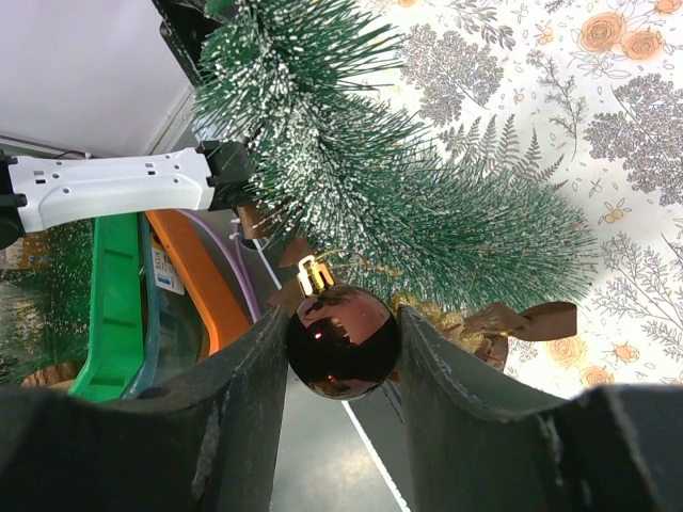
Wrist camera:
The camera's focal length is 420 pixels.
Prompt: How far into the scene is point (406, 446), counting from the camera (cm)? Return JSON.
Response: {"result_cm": 4.9}

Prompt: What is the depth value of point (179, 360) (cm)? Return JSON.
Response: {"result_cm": 54.8}

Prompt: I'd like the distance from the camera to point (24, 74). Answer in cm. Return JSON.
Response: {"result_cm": 60.7}

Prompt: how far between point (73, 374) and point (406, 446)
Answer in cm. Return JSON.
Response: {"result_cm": 63.7}

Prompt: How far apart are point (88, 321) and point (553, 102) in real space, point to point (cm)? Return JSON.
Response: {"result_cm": 63.5}

